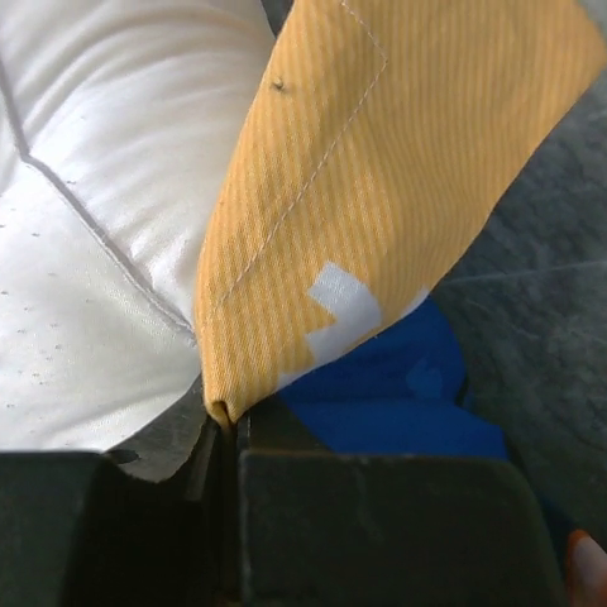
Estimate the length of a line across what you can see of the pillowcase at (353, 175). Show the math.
Physical size ≈ 6.6 cm
Endpoints: (254, 100), (459, 256)
Size in pixels = sqrt((459 - 254)^2 + (256 - 100)^2) = 258 px
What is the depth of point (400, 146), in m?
0.12
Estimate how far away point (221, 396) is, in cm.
10.3
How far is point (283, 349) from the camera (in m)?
0.10
